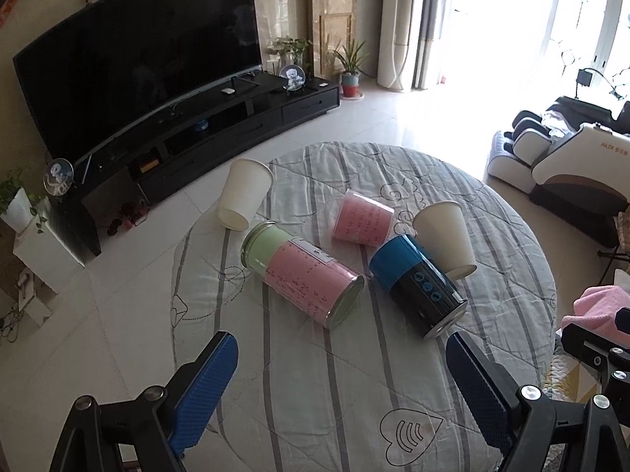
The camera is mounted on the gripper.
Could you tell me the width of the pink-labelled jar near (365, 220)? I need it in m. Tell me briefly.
About 0.066 meters.
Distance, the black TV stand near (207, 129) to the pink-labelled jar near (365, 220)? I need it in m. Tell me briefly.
Close to 1.554 meters.
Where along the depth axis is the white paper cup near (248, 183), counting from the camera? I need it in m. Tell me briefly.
The depth is 0.369 meters.
